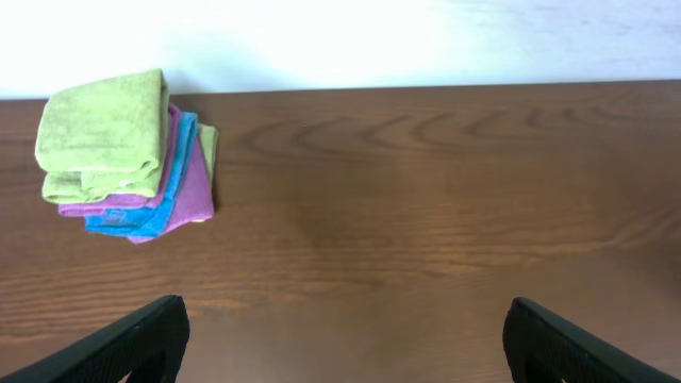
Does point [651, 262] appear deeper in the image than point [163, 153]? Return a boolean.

true

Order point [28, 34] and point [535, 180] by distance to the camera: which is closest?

point [28, 34]

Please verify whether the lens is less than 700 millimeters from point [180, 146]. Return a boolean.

true

